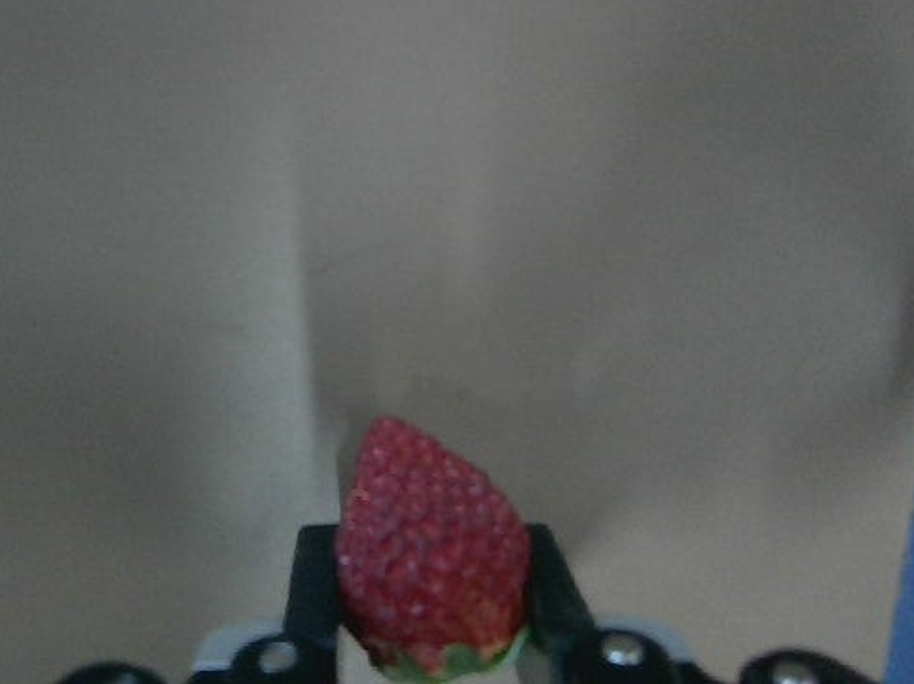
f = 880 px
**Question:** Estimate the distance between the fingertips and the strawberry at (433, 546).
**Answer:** About 0.037 m from the strawberry at (433, 546).

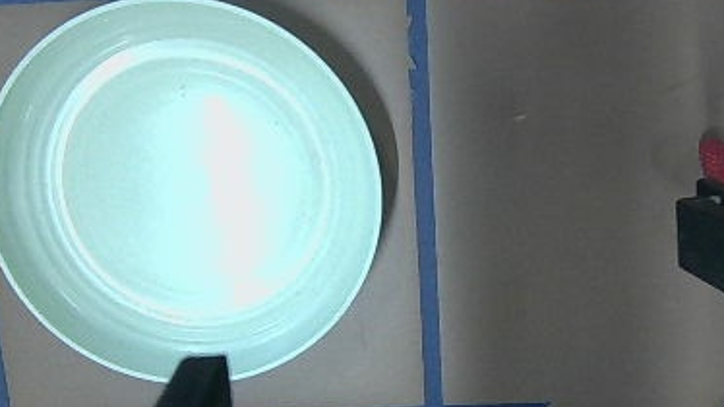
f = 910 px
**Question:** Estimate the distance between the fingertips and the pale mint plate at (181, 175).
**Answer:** About 0.333 m from the pale mint plate at (181, 175).

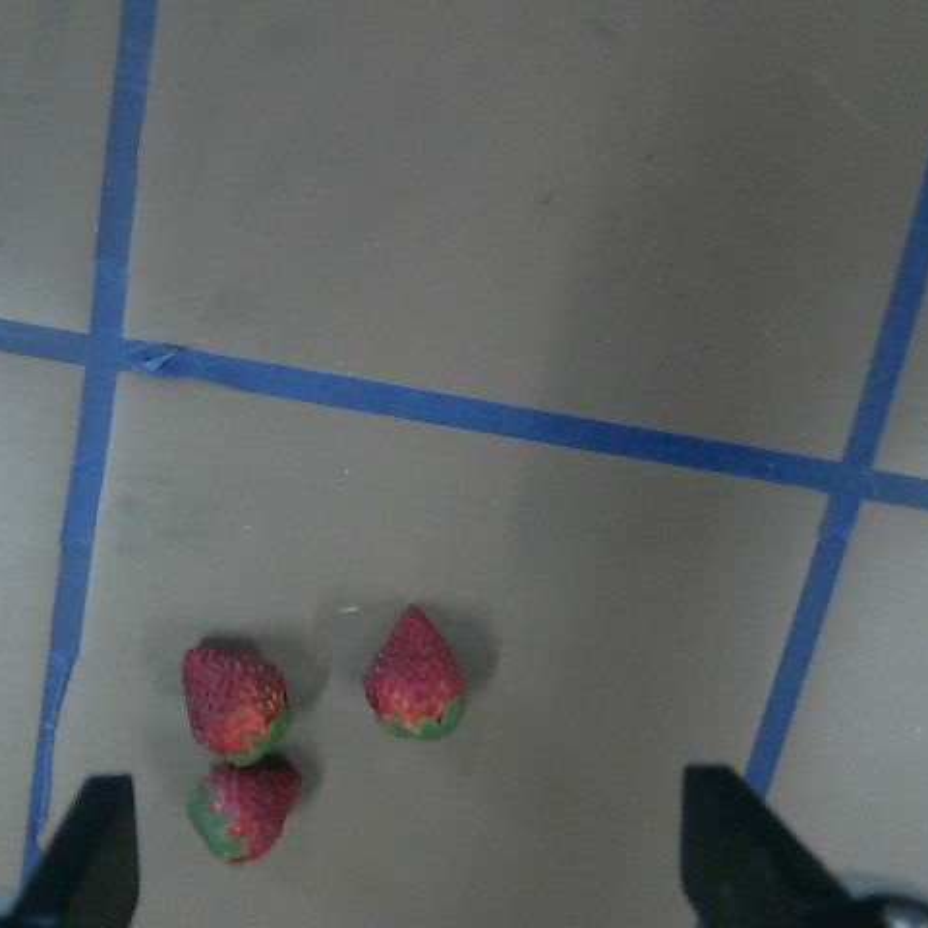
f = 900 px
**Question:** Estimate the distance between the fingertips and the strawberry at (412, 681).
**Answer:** About 0.110 m from the strawberry at (412, 681).

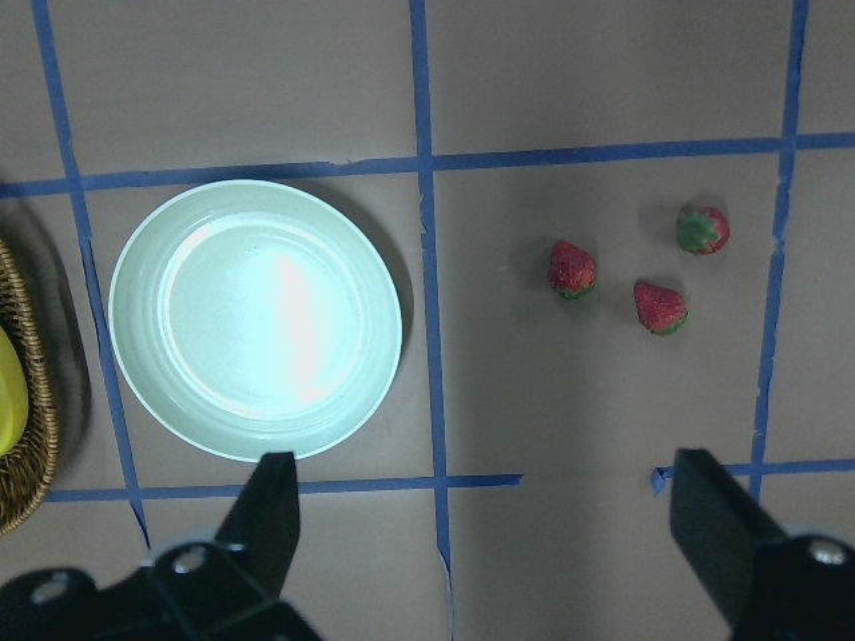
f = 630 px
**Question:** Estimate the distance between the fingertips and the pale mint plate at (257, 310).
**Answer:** About 0.311 m from the pale mint plate at (257, 310).

